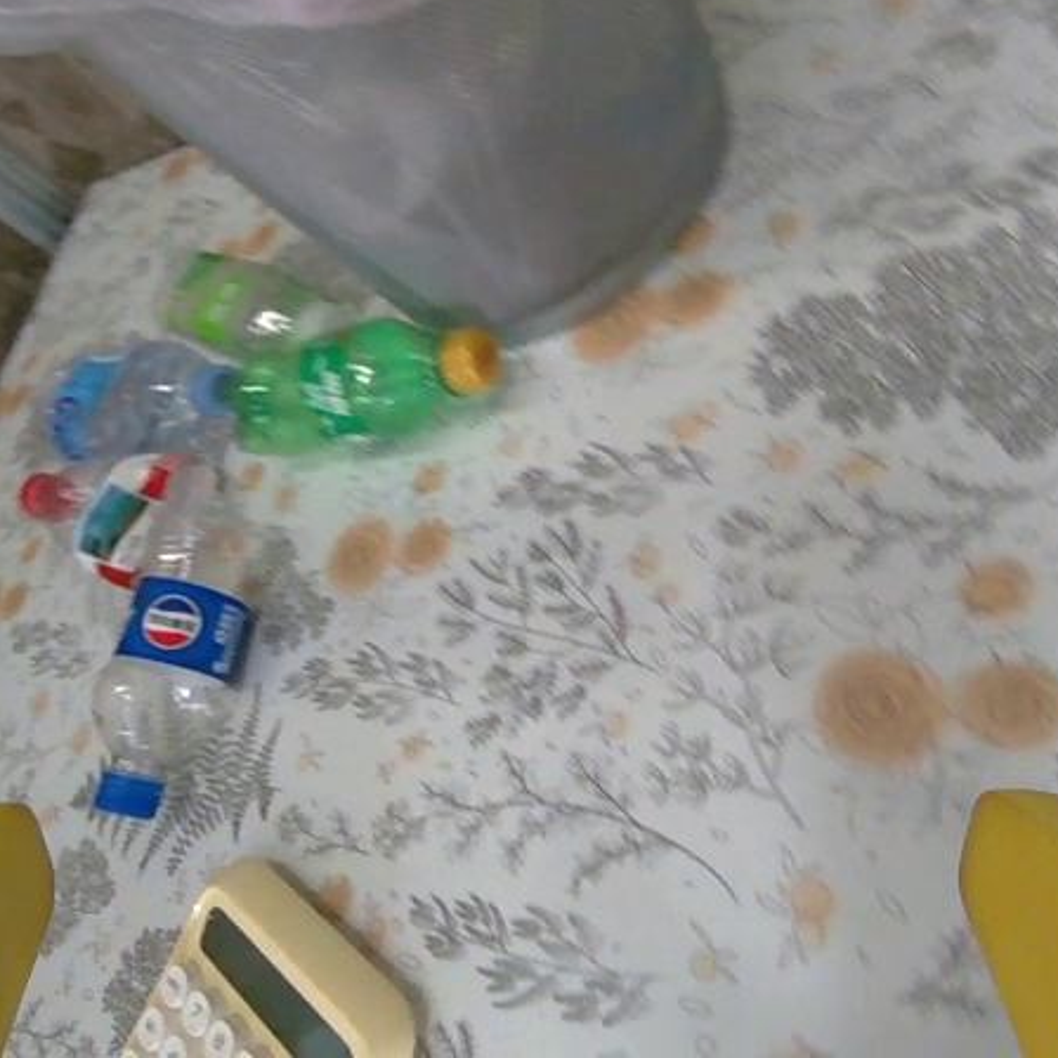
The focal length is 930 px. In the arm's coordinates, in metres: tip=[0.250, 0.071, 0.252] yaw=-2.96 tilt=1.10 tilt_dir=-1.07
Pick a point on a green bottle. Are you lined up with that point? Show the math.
Green bottle: at (381, 379)
Spot straight below the gripper: (941, 985)
Offset right in the image ≈ -0.178 m
Offset up in the image ≈ 0.267 m
Image right, in the arm's axes = (cos(yaw), sin(yaw)) = (cos(-2.96), sin(-2.96)) = (-0.984, -0.181)
Image up, in the arm's axes = (-sin(yaw), cos(yaw)) = (0.181, -0.984)
Move = offset right × image right + offset up × image up = -0.178 × (-0.984, -0.181) + 0.267 × (0.181, -0.984) = (0.223, -0.231) m
New position = tip + move = (0.250, 0.071) + (0.223, -0.231) = (0.473, -0.160) m
Length of the move = √(0.223² + (-0.231)²) = 0.321 m
Lined up (within 0.02 m)? 0.321 ≥ 0.02, so no
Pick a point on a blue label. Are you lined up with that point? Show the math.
Blue label: at (192, 627)
Spot straight below the gripper: (941, 985)
Offset right in the image ≈ -0.294 m
Offset up in the image ≈ 0.169 m
Image right, in the arm's axes = (cos(yaw), sin(yaw)) = (cos(-2.96), sin(-2.96)) = (-0.984, -0.181)
Image up, in the arm's axes = (-sin(yaw), cos(yaw)) = (0.181, -0.984)
Move = offset right × image right + offset up × image up = -0.294 × (-0.984, -0.181) + 0.169 × (0.181, -0.984) = (0.320, -0.113) m
New position = tip + move = (0.250, 0.071) + (0.320, -0.113) = (0.570, -0.042) m
Length of the move = √(0.320² + (-0.113)²) = 0.339 m
Lined up (within 0.02 m)? 0.339 ≥ 0.02, so no
